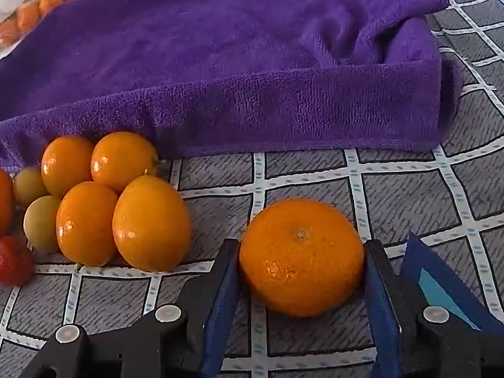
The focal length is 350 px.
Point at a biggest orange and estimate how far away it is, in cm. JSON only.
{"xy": [300, 251], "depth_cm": 10.1}
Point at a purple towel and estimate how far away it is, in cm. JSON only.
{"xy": [302, 49], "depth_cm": 20.7}
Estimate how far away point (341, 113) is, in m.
0.147
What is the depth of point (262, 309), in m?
0.112
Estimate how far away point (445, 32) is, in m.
0.221
